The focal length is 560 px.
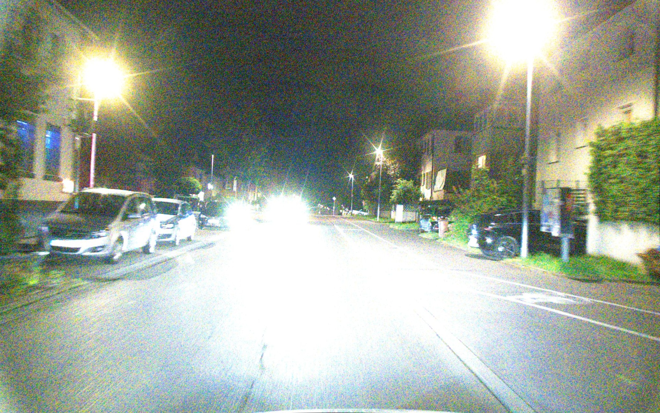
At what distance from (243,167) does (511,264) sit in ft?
81.8

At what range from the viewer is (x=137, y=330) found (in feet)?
21.2

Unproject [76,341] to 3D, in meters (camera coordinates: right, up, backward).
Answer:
(-2.77, -1.41, -5.93)

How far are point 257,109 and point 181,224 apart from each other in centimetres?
2042

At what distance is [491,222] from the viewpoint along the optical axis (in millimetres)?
16731

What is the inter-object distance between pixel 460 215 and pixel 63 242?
49.6 feet

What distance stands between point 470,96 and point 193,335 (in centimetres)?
4800

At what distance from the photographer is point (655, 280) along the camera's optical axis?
468 inches

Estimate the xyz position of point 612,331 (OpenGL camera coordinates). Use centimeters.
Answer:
(336, -149, -673)

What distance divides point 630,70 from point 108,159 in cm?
3093

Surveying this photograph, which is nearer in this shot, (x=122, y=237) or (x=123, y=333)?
(x=123, y=333)

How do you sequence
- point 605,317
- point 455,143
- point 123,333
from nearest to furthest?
point 123,333
point 605,317
point 455,143

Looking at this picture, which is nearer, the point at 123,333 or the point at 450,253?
the point at 123,333

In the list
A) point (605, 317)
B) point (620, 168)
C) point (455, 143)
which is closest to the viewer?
point (605, 317)

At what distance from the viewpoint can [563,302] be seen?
8.74 meters

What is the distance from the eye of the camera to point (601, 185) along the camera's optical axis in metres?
15.5

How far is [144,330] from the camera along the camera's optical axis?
21.4ft

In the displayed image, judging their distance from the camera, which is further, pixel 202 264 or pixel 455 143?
pixel 455 143

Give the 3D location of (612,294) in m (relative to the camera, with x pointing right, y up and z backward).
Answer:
(4.95, -1.55, -9.90)

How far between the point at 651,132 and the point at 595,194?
8.12ft

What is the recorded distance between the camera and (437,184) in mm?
46075

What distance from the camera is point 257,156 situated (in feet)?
120

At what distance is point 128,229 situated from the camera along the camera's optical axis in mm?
13171
